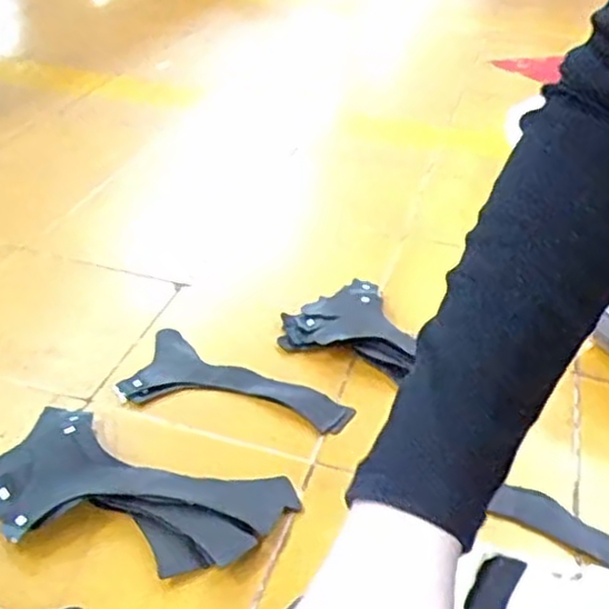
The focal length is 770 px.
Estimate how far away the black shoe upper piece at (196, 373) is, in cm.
67.2
